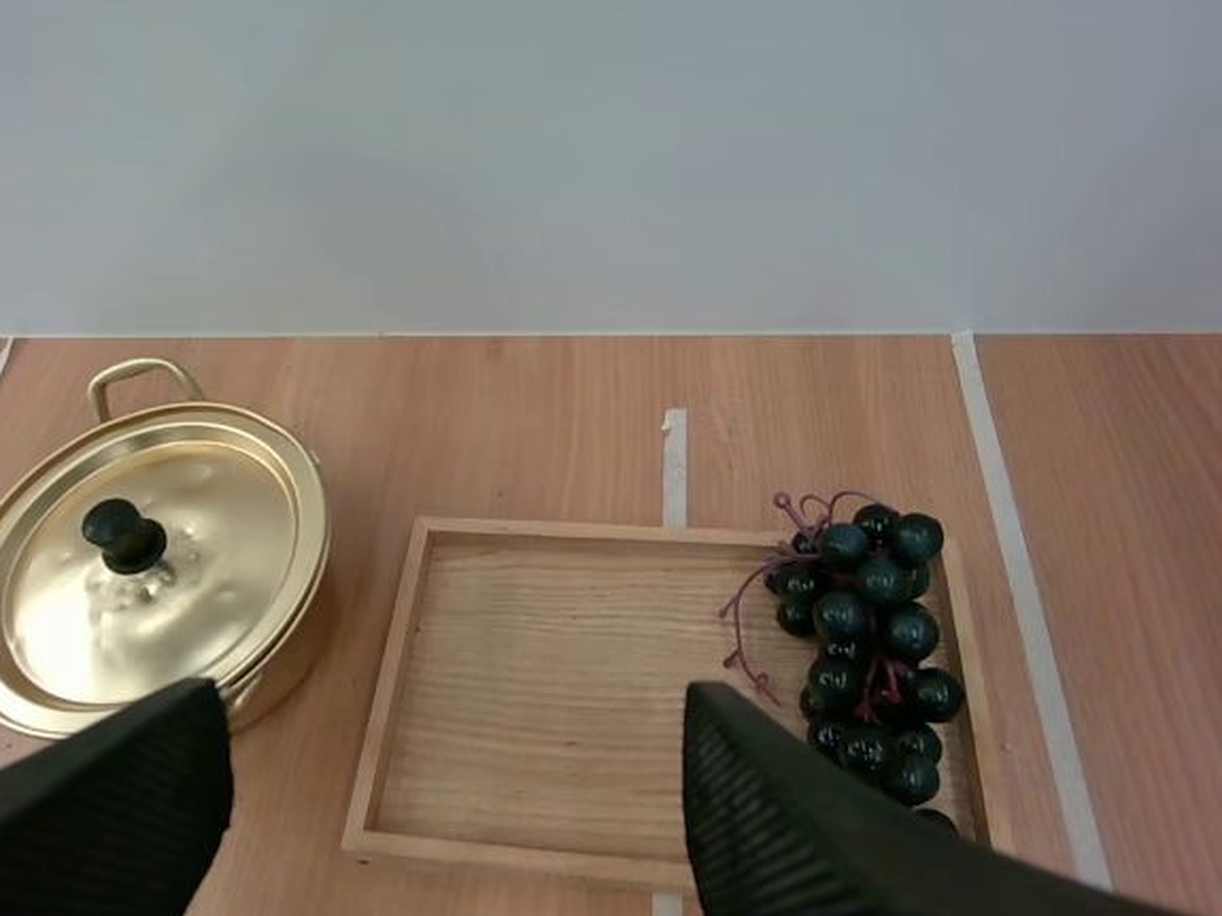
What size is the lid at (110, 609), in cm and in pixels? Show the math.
True size ≈ 16.6 cm
Opposite edges: (22, 727), (258, 415)
Size in pixels = sqrt((258 - 22)^2 + (727 - 415)^2) = 391 px
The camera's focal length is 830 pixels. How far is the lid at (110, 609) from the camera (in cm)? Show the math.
Distance from the camera = focal length * true size / size in pixels = 830 * 16.6 / 391 = 35.2 cm
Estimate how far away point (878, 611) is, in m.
0.326
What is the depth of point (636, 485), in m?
0.444
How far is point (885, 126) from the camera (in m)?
0.372
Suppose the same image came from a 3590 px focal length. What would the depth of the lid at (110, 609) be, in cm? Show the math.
Distance from the camera = focal length * true size / size in pixels = 3590 * 16.6 / 391 = 152.4 cm
